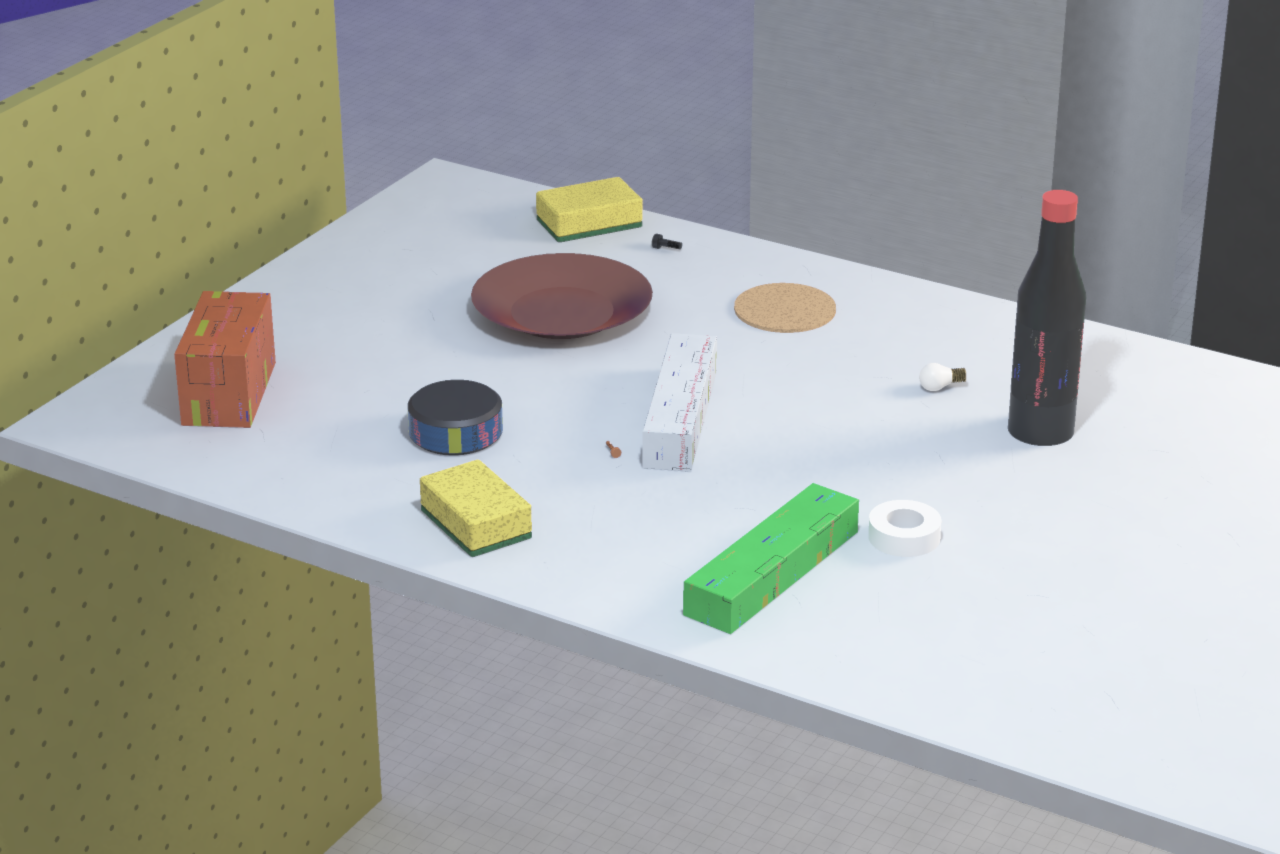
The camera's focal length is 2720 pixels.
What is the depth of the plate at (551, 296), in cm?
264.4
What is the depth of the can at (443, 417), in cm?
240.2
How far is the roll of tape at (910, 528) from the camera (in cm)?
226.0
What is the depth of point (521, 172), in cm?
521.0
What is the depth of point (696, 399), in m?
2.429
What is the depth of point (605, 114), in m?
5.453
